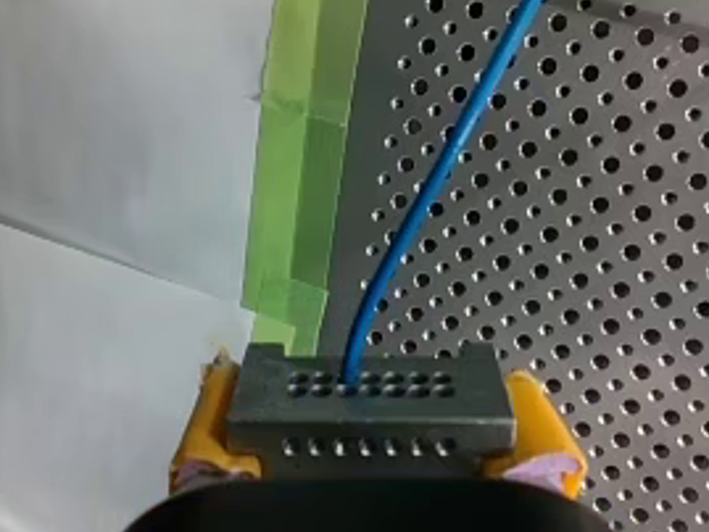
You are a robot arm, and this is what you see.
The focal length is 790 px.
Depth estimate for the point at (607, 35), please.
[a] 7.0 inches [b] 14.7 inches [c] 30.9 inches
b

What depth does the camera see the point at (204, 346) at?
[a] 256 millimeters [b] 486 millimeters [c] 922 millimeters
b

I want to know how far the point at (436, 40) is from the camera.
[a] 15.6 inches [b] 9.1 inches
a

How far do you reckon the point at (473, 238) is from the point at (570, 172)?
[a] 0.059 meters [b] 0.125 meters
a

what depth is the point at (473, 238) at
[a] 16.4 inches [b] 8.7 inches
a

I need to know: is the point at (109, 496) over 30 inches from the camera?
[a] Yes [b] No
b

